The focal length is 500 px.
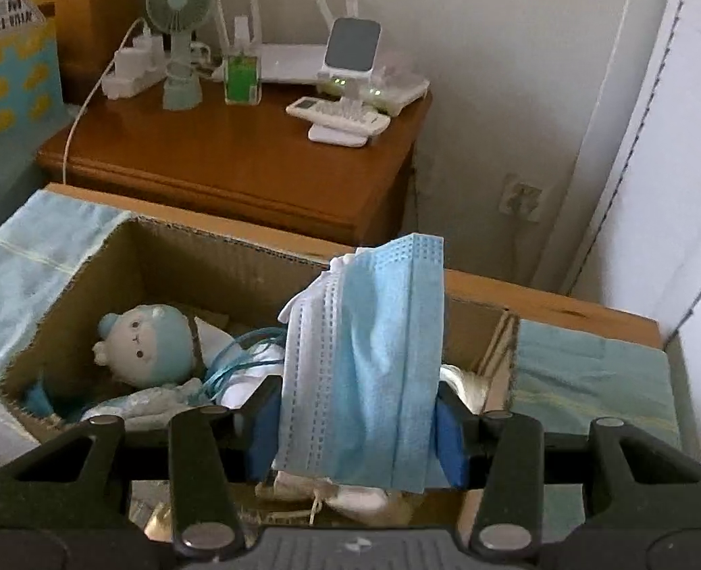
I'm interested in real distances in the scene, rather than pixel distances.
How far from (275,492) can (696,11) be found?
68.0cm

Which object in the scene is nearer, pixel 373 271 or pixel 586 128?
pixel 373 271

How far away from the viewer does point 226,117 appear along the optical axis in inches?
25.57

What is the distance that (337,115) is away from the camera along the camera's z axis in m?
0.612

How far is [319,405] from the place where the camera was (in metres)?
0.126

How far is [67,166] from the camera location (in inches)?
22.44

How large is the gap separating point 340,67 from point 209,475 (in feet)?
1.957

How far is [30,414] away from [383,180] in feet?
1.524

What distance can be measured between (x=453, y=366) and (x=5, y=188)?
2.088 ft

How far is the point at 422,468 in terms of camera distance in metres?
0.123

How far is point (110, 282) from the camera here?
0.269 metres

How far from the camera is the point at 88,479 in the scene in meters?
0.066

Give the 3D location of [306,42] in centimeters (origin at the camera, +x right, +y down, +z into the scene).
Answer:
(-7.8, -41.7, 79.7)

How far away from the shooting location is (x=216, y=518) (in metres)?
0.061

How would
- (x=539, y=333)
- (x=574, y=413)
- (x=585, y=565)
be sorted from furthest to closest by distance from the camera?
1. (x=539, y=333)
2. (x=574, y=413)
3. (x=585, y=565)

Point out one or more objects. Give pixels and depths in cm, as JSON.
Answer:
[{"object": "pale blue doll", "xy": [146, 345], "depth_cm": 23.8}, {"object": "wooden nightstand", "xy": [241, 162], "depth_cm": 57.0}, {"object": "open cardboard box", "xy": [106, 270], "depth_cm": 26.3}]

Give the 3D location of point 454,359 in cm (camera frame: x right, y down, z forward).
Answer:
(5.7, 4.1, 27.2)

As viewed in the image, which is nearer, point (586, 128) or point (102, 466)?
point (102, 466)
